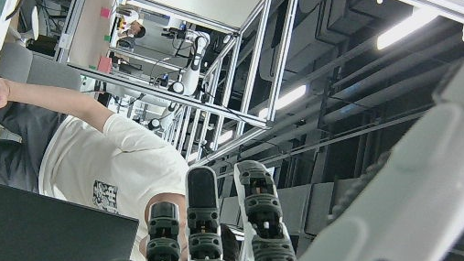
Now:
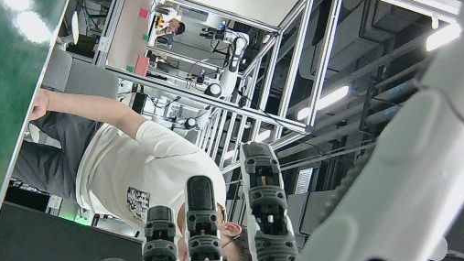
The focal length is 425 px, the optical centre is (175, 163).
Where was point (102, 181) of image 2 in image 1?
[67, 175]
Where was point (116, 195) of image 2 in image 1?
[82, 189]
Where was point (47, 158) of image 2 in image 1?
[8, 153]
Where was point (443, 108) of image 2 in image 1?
moved
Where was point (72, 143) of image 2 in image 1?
[34, 136]
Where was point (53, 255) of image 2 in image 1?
[19, 229]
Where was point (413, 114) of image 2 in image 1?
moved
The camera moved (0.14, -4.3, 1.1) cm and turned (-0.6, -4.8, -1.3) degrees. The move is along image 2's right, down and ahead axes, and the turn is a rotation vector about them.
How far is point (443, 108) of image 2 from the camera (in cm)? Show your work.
Match in image 1: it moved, so can't triangulate
Estimated depth: about 7.9 cm
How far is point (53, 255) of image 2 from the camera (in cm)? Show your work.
Match in image 1: (19, 229)
Lens distortion: small
Corrected for the turn = (19, 229) rotated by (0.6, 4.8, 1.3) degrees = (57, 220)
Shift in y = 220 - 255 = -35 px
Pixels from centre = 220 - 163 = 57 px
Depth = (focal length * move down - pixels from centre * move ahead) / shift = (425 * (-4.3) - 57 * 1.1) / (-35) = (-1827.5 - 62.7) / (-35) = -1890.2 / (-35) = 54.0 cm
